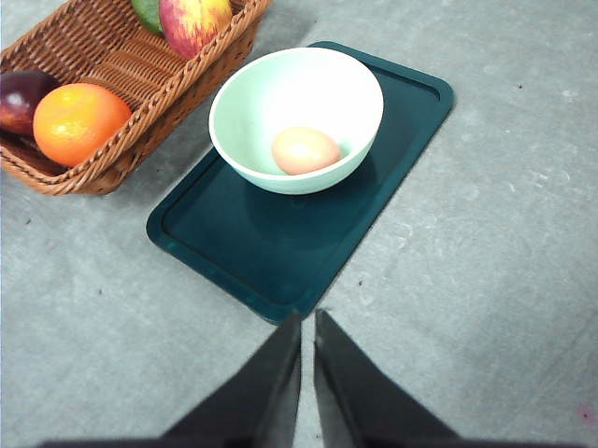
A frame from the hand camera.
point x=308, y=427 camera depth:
27.2 cm.
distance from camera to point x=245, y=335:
30.6 cm.
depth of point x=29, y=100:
36.6 cm.
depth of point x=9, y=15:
54.7 cm.
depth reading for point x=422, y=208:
33.9 cm.
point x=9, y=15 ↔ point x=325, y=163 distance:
51.2 cm.
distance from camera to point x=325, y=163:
32.4 cm.
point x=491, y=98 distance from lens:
38.3 cm.
